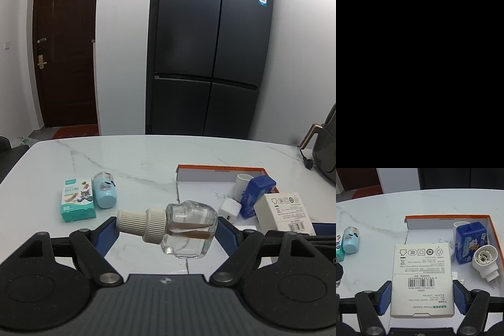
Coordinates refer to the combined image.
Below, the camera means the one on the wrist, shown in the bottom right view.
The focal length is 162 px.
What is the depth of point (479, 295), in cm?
8.9
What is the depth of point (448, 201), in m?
0.548
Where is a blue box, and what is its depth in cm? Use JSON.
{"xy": [470, 241], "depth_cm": 31.2}
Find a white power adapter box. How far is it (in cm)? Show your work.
Location: (422, 273)
Endpoints: (391, 281), (452, 280)
Span in pixels = sqrt((452 - 391)^2 + (281 - 280)^2) = 61 px
True span: about 5.2 cm
Depth = focal length * true span / span in pixels = 162 * 5.2 / 61 = 13.8 cm
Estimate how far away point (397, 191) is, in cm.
141.8
